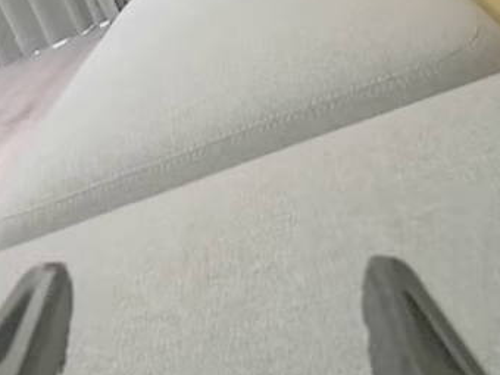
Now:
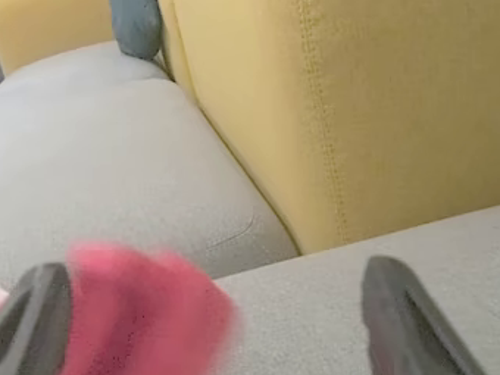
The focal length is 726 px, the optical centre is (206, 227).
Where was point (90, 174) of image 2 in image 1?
[282, 7]
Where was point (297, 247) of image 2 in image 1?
out of view
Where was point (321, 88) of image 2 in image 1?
out of view
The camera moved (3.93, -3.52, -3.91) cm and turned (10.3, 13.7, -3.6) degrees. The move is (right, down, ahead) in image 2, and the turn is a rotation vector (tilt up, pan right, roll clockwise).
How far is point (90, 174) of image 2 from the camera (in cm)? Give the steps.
Match in image 1: (282, 7)
Lens distortion: small
Corrected for the turn = (282, 7) rotated by (-10.3, -13.7, 3.6) degrees = (117, 143)
Parallax in y = 143 - 174 = -31 px
Pixels from centre = 143 - 227 = -84 px
Depth = (focal length × move down - pixels from centre × move ahead) / parallax = (726 × (-3.52) - (-84) × (-3.91)) / (-31) = (-2555.52 - 328.44) / (-31) = -2883.96 / (-31) = 93.0 cm
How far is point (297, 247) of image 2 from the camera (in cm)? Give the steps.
Match in image 1: out of view, so can't triangulate
Depth by eye ≈ 76.9 cm
